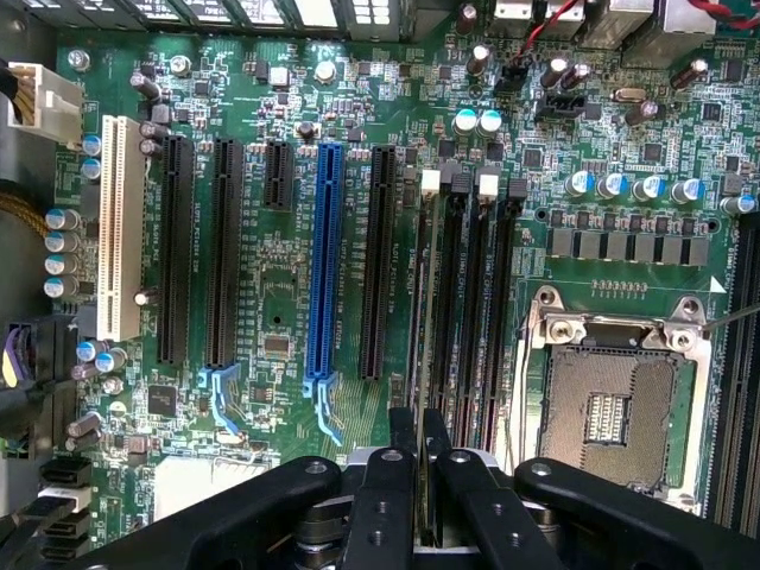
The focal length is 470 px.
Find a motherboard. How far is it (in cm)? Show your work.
Pixel: (274, 310)
Endpoints: (46, 289), (738, 258)
Size in pixels = √((738 - 46)² + (289 - 258)²) = 693 px
Real size ≈ 27.5 cm
Depth = focal length · real size / size in pixels = 470 · 27.5 / 693 = 18.7 cm
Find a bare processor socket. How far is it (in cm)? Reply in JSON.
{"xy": [612, 403], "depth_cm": 18.6}
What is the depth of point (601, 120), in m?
0.18
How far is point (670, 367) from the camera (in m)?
0.18
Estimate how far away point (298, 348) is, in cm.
19.2
